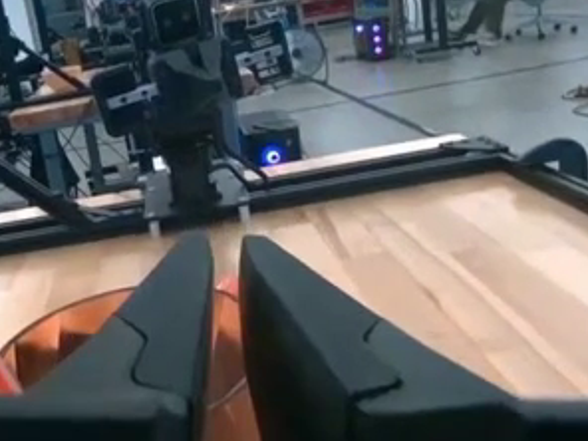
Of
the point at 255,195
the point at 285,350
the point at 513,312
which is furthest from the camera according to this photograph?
the point at 255,195

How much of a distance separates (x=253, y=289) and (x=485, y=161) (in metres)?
0.814

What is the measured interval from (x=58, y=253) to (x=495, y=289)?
1.676ft

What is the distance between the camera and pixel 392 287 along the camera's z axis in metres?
0.595

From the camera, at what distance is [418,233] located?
71.0 centimetres

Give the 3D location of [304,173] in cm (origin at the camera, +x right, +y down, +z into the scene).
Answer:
(1.2, -6.6, 90.3)

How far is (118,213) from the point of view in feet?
2.767

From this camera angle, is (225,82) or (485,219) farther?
(485,219)

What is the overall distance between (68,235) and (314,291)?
80.6 cm

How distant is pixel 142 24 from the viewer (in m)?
0.593

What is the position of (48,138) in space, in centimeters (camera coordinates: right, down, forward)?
(-80.4, -26.8, 199.6)

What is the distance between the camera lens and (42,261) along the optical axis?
775 millimetres

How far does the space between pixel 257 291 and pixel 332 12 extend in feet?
19.801

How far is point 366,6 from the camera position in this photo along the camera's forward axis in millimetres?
5818

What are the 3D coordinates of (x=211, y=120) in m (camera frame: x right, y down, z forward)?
(-0.091, -0.110, 0.697)

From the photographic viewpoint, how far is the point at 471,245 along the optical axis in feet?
2.195

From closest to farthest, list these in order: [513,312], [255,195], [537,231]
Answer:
1. [513,312]
2. [537,231]
3. [255,195]

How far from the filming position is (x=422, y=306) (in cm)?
56.0

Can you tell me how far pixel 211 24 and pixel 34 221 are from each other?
0.430 metres

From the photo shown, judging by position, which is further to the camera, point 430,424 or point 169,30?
point 169,30

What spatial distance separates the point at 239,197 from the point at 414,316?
0.978ft

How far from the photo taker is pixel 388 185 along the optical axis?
2.830 feet
